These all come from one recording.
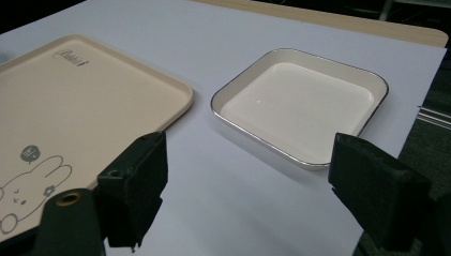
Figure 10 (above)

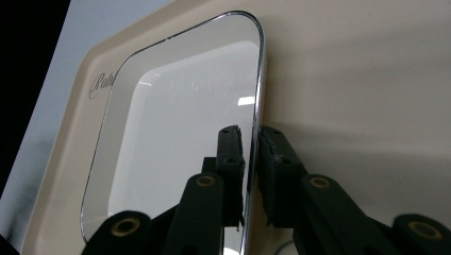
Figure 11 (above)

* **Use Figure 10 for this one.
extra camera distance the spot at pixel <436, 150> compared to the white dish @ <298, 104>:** 63 centimetres.
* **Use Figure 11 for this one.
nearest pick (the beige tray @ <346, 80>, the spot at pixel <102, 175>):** The beige tray @ <346, 80>.
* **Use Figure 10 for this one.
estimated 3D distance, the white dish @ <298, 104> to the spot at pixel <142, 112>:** 19 centimetres.
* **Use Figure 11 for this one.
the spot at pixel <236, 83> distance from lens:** 13 centimetres.
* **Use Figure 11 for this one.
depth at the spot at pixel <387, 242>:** 5 centimetres.
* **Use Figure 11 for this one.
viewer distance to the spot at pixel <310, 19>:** 12 centimetres.
